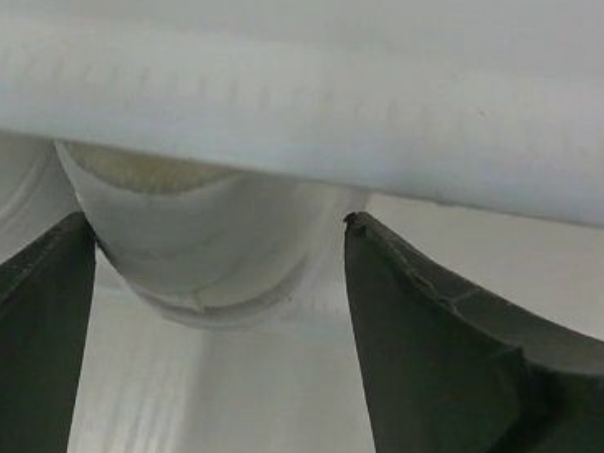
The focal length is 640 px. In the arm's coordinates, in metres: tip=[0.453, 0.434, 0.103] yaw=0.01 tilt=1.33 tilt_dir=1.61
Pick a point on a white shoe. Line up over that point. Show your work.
White shoe: at (164, 204)
Where the gripper would land: (220, 220)
Offset right in the picture ≈ -0.003 m
Offset up in the picture ≈ -0.013 m (measured in the arm's xy plane; from this camera angle, the point appears above the landing spot)
Picture right, in the arm's axes = (cos(yaw), sin(yaw)) = (cos(0.01), sin(0.01)) = (1.000, 0.010)
Picture up, in the arm's axes = (-sin(yaw), cos(yaw)) = (-0.010, 1.000)
Move = offset right * picture right + offset up * picture up = -0.003 * (1.000, 0.010) + (-0.013) * (-0.010, 1.000) = (-0.003, -0.013) m
Target = tip + move = (0.453, 0.434) + (-0.003, -0.013) = (0.450, 0.421) m
Distance to move = sqrt((-0.003)^2 + (-0.013)^2) = 0.013 m
Lined up to begin with (within 0.02 m)? 0.013 < 0.02, so yes
